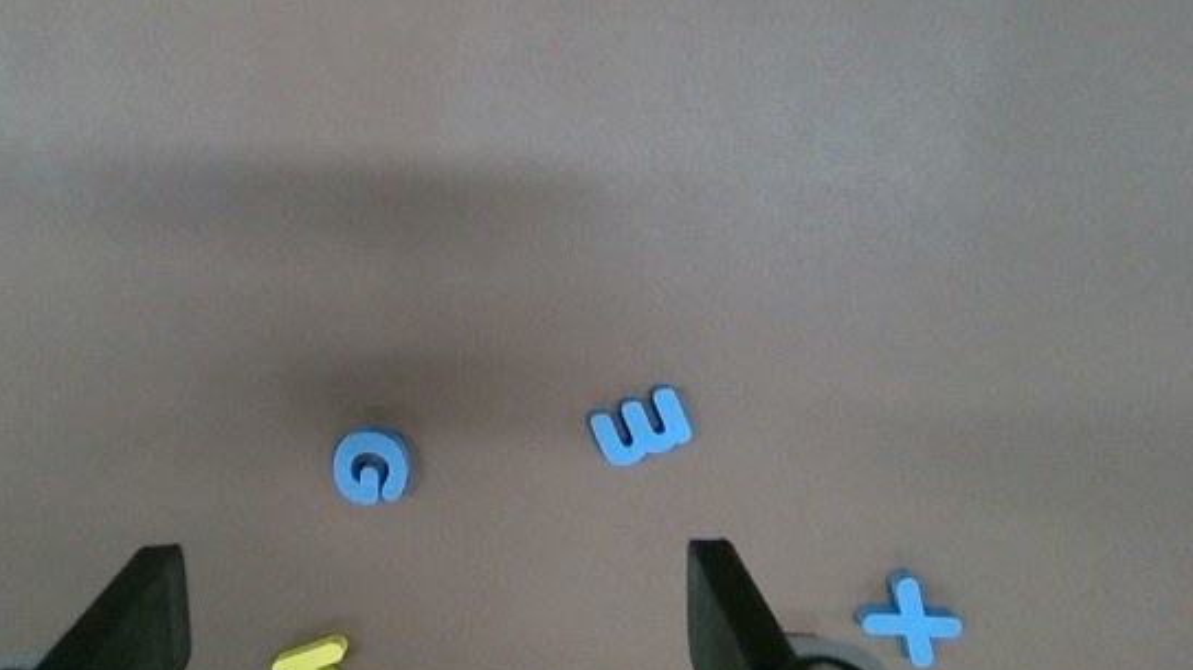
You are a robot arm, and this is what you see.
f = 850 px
(1) Jaw opening for the blue curled letter at <370, 460>? I need it in millimeters.
Solution: ~32 mm
(2) How far is the blue curled letter at <370, 460> from the blue cross at <917, 624>? I need it in millimeters.
Solution: ~232 mm
